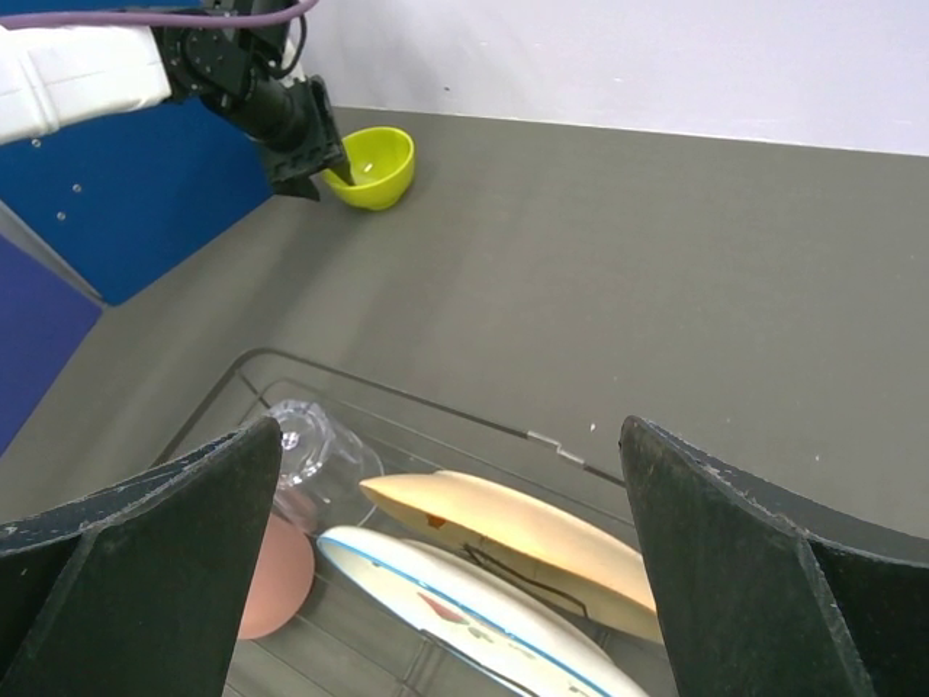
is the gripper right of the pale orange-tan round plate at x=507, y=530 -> No.
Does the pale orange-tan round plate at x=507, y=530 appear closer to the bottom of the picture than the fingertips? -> Yes.
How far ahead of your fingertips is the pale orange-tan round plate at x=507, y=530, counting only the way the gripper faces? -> Approx. 0.015 meters.
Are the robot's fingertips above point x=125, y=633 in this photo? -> Yes.
